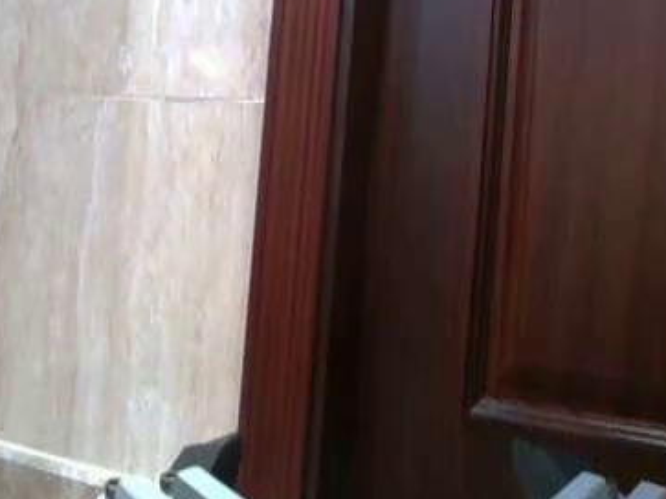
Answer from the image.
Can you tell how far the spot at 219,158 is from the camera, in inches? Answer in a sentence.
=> The depth of the spot at 219,158 is 23.7 inches.
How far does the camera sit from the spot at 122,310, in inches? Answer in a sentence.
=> The range from the camera to the spot at 122,310 is 24.3 inches.
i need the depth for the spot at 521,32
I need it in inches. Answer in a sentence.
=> By my estimate, the spot at 521,32 is 23.5 inches from the camera.
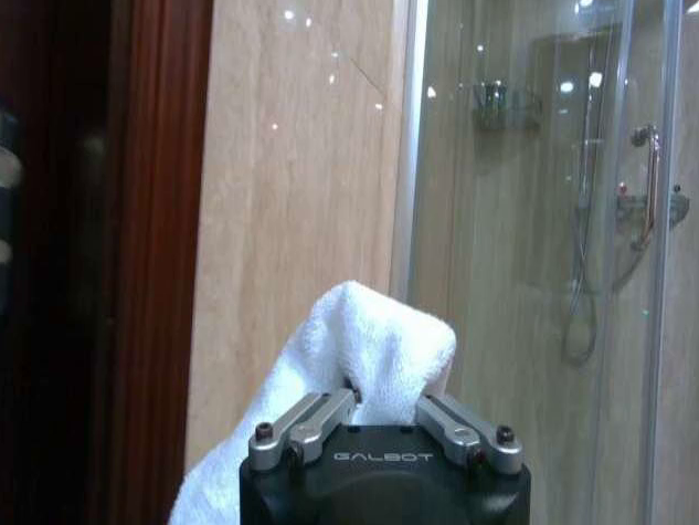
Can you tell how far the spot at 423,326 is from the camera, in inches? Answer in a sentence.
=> The depth of the spot at 423,326 is 6.8 inches.
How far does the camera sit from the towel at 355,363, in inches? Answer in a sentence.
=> The range from the camera to the towel at 355,363 is 6.8 inches.
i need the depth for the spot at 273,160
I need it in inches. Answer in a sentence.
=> By my estimate, the spot at 273,160 is 17.9 inches from the camera.
